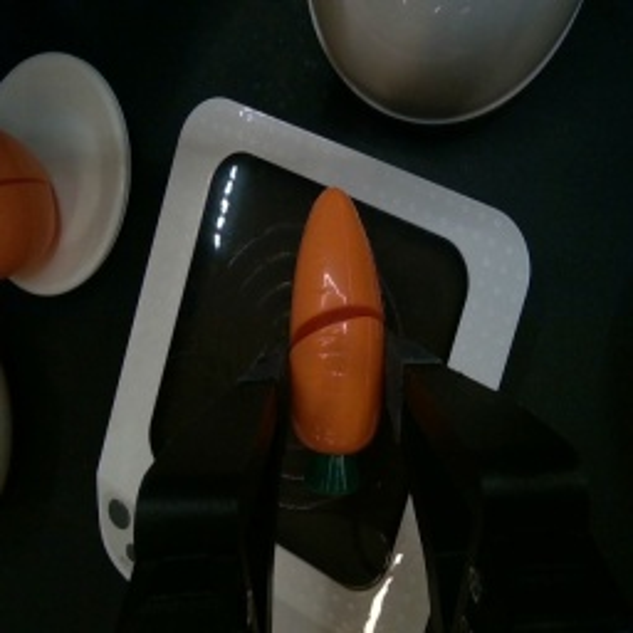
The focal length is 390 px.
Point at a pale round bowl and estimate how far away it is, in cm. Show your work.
Location: (448, 50)
Opposite edges: (330, 61), (547, 61)
Size in pixels = 547 - 330 = 217 px
Actual size ≈ 9.1 cm
Depth = focal length · actual size / size in pixels = 390 · 9.1 / 217 = 16.4 cm
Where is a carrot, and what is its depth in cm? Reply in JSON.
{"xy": [335, 297], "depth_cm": 13.5}
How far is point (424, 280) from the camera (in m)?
0.159
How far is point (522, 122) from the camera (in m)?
0.168
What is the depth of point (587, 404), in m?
0.163
